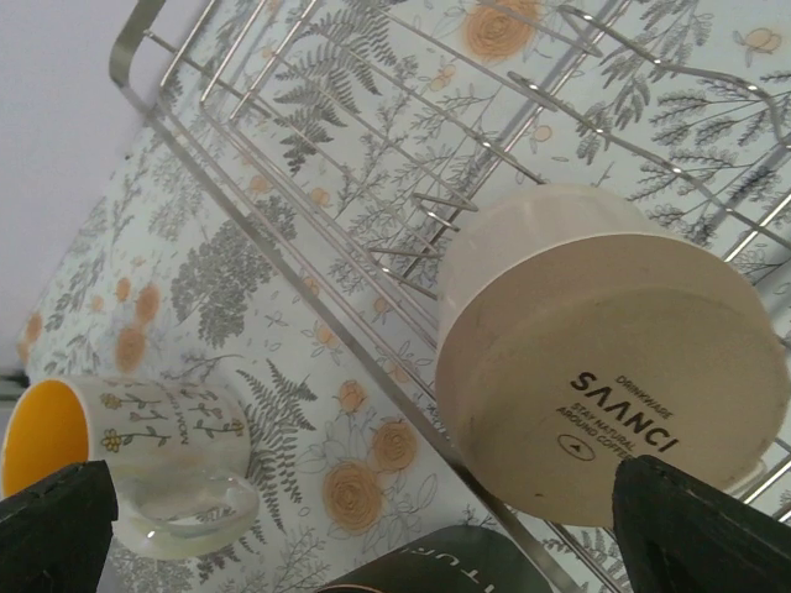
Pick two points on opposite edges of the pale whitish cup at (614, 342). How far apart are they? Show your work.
True size ≈ 8.4 cm
Endpoints: (437, 398), (758, 298)
Apparent size = √((758 − 437)² + (398 − 298)²) = 336 px
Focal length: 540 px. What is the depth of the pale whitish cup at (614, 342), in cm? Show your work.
Distance from the camera = focal length × true size / apparent size = 540 × 8.4 / 336 = 13.5 cm
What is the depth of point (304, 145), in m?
0.379
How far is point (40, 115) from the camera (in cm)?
43.3
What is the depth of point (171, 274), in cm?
43.3
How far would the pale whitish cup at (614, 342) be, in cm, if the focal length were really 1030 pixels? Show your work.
Distance from the camera = focal length × true size / apparent size = 1030 × 8.4 / 336 = 25.8 cm
